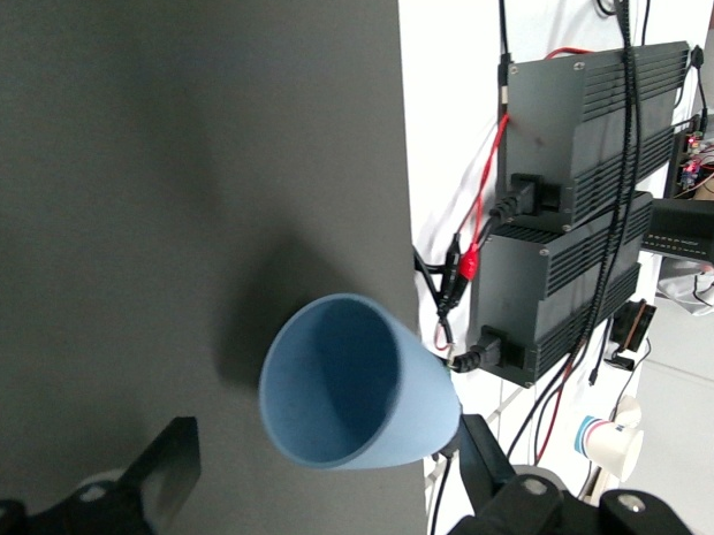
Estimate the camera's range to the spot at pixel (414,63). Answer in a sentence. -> The distance between the lens and the spot at pixel (414,63) is 26 centimetres.
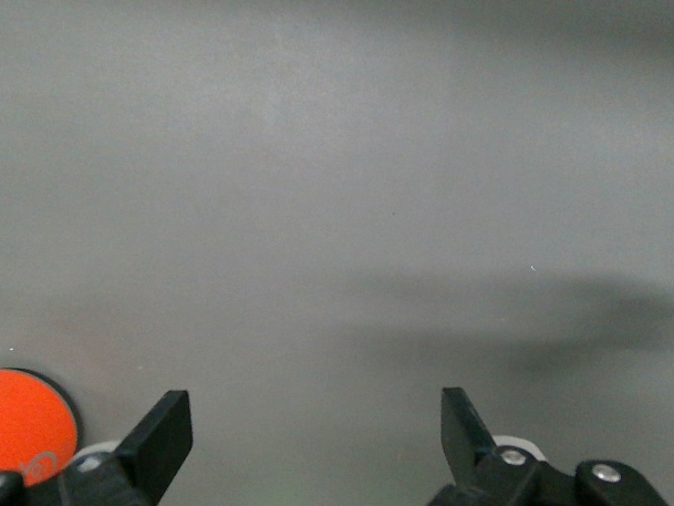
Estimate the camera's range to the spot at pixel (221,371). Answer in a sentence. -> The distance between the lens and the spot at pixel (221,371) is 59 centimetres.
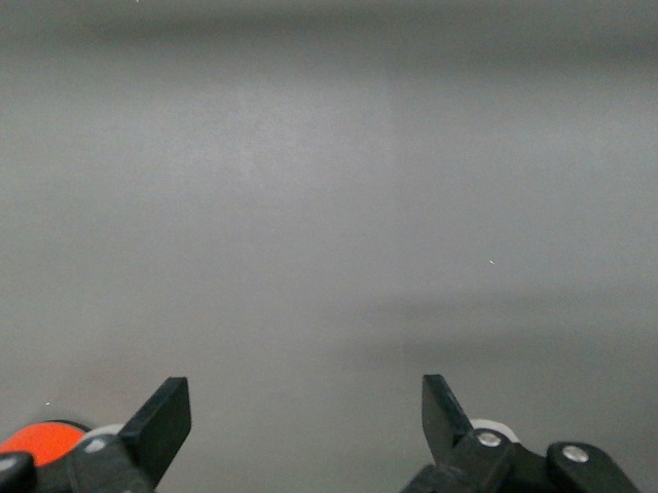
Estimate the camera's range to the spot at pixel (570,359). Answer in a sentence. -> The distance between the lens and the spot at pixel (570,359) is 59 centimetres.
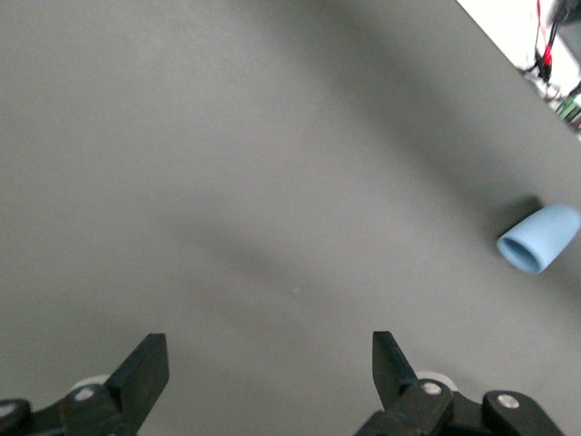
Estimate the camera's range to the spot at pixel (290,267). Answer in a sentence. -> The distance between the lens and the spot at pixel (290,267) is 54 centimetres.
